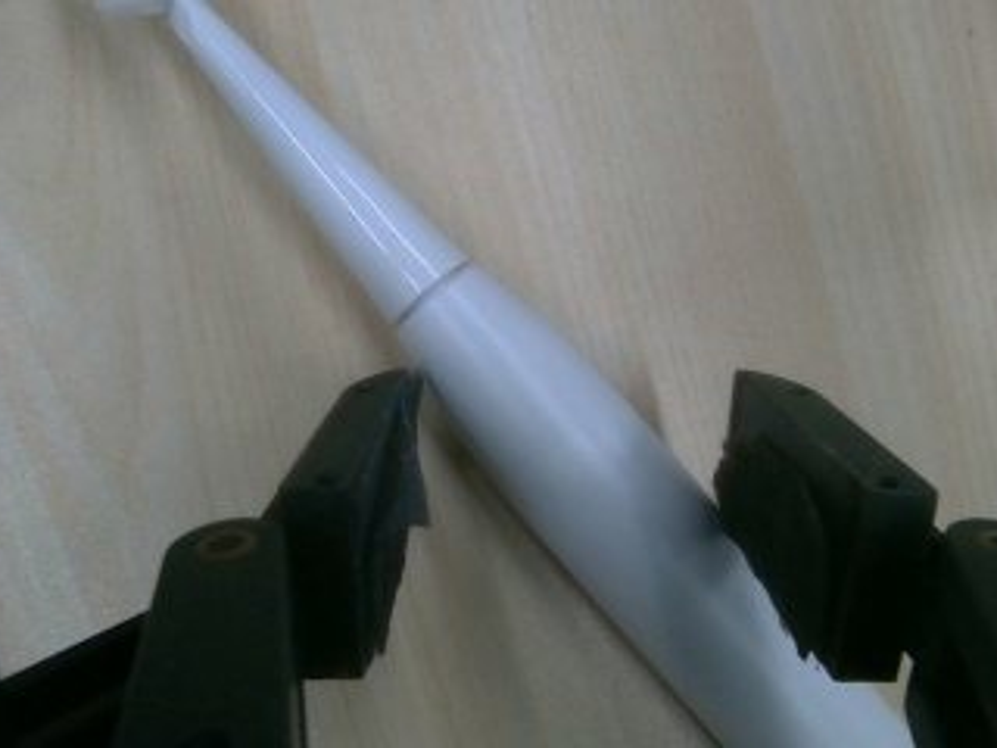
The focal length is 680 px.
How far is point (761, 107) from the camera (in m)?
0.13
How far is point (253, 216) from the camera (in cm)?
11.4
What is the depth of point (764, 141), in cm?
12.7
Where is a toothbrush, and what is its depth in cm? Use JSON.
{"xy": [599, 490], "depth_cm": 10.3}
